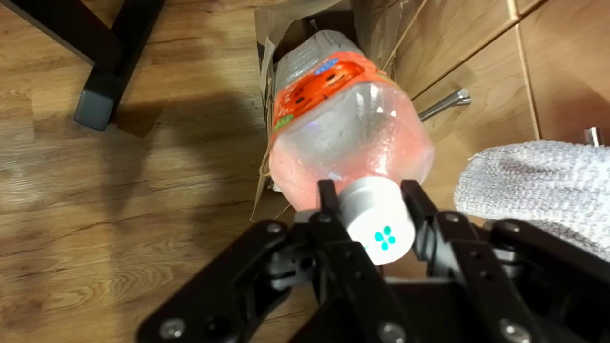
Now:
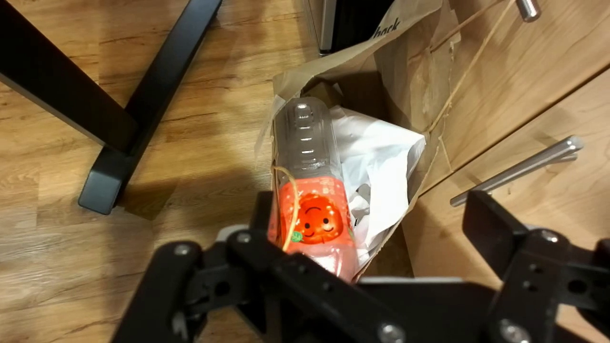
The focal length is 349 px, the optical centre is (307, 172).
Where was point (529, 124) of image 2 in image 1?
[449, 74]
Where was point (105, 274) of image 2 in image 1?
[104, 183]
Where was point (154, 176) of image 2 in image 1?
[143, 97]
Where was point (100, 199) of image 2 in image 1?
[95, 117]
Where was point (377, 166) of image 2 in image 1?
hidden
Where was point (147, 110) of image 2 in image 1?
[132, 32]
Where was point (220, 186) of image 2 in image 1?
[205, 109]
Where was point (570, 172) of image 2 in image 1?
[466, 112]
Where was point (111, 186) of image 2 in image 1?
[105, 105]
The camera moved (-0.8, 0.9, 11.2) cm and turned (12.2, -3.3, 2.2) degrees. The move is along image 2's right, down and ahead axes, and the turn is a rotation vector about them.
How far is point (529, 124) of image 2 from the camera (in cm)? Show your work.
Same point in image 1: (449, 74)
Lens distortion: small
With the camera's turn undone = (449, 74) rotated by (-12.2, 3.3, -2.2) degrees = (465, 144)
Disparity in x = 465 - 529 = -64 px
Pixels from centre = 465 - 307 = 158 px
Depth = (focal length × move right - pixels from centre × move ahead) / disparity = (349 × (-0.8) - 158 × 11.2) / (-64) = (-279.2 - 1769.6) / (-64) = -2048.8 / (-64) = 32.0 cm
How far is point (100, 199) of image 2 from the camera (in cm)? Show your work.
Same point in image 1: (95, 117)
Lens distortion: small
With the camera's turn undone = (95, 117) rotated by (-12.2, 3.3, -2.2) degrees = (123, 200)
Disparity in x = 123 - 100 = 23 px
Pixels from centre = 123 - 307 = -184 px
Depth = (focal length × move right - pixels from centre × move ahead) / disparity = (349 × (-0.8) - (-184) × 11.2) / 23 = (-279.2 - (-2060.8)) / 23 = 1781.6 / 23 = 77.5 cm
